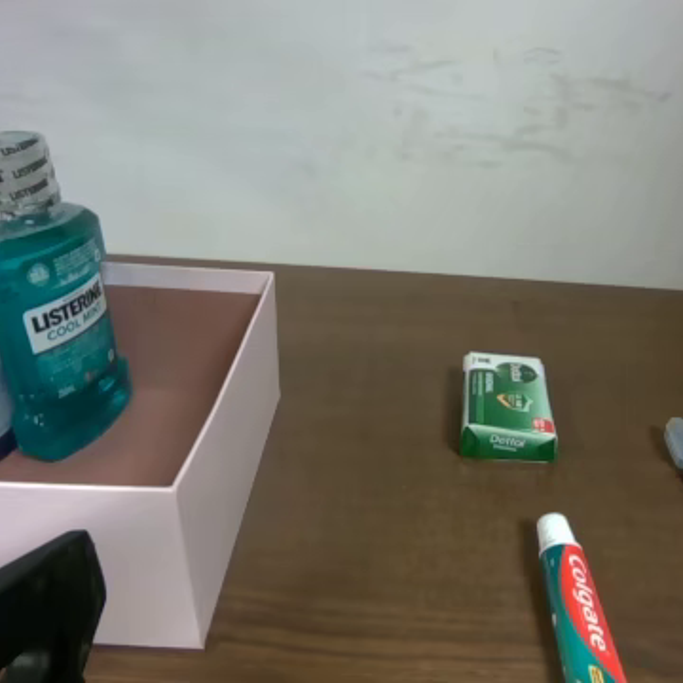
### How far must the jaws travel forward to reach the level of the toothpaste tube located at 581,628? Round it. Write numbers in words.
eleven centimetres

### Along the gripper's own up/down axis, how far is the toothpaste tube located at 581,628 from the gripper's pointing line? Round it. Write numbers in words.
fifteen centimetres down

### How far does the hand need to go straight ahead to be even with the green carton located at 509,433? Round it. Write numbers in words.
twenty-four centimetres

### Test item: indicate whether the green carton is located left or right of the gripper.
right

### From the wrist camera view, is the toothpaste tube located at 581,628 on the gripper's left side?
no

